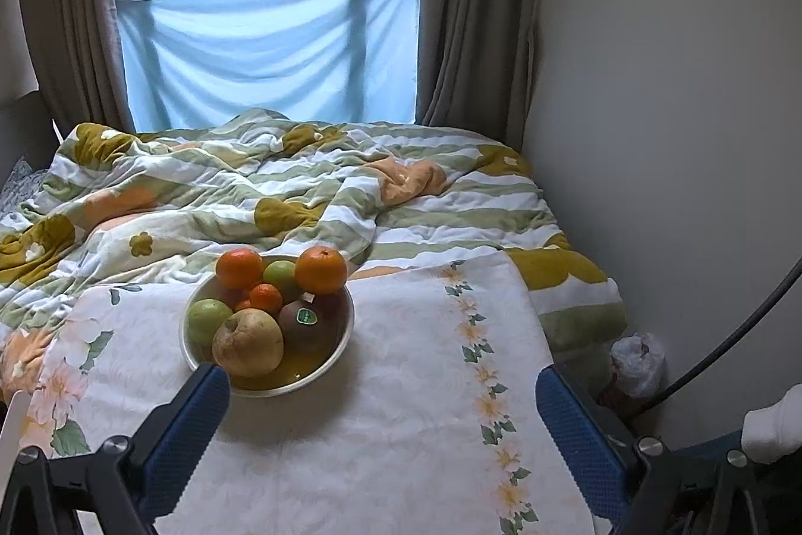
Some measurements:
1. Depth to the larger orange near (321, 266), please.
38.4 centimeters
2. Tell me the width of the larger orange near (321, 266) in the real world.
5.7 centimeters
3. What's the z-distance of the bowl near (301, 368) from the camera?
36.5 centimeters
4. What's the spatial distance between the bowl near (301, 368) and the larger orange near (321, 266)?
10.9 centimeters
